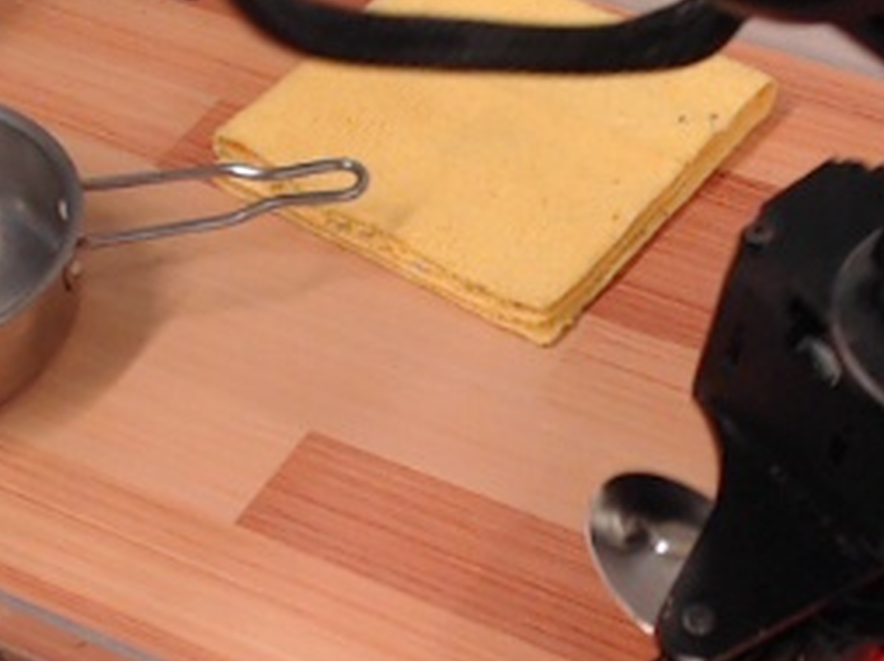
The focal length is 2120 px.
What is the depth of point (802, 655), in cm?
35.6
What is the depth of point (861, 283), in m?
0.319
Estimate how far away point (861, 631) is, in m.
0.355
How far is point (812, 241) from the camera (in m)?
0.325
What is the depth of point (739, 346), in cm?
34.3
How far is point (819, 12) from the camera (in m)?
0.205
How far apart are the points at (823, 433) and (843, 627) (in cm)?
3.7
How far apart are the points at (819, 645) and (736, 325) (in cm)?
5.6
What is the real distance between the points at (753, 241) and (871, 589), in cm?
9.8
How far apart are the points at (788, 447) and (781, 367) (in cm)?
1.7
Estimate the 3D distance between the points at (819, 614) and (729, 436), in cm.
3.3
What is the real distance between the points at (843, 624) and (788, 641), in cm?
1.0
